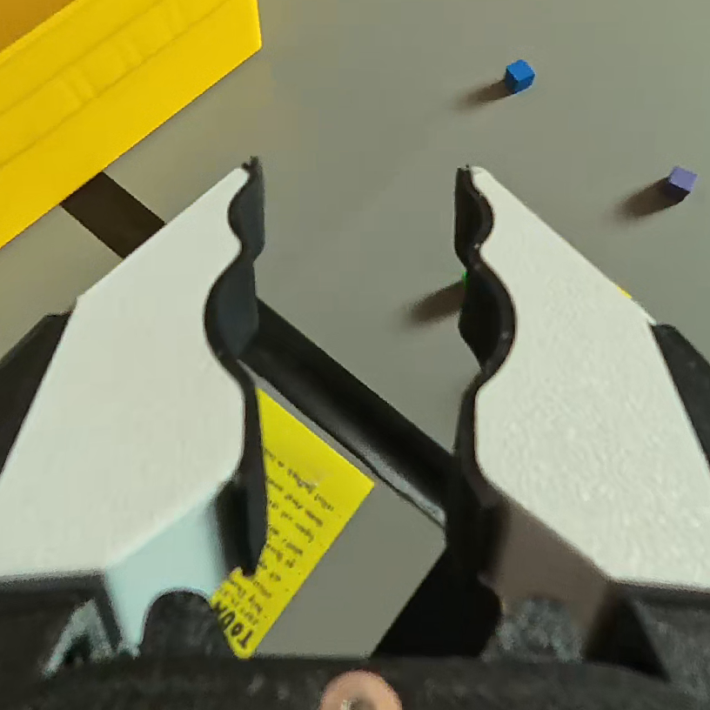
The 3D distance between the spot at pixel (x=398, y=466) and the spot at pixel (x=232, y=182) comes to 18.6cm.
The Euclidean distance from the spot at pixel (x=12, y=201) to the spot at pixel (x=485, y=510) measures 27.7cm.
Between the spot at pixel (x=13, y=57) and the spot at pixel (x=601, y=212), the one closer to the camera is the spot at pixel (x=13, y=57).
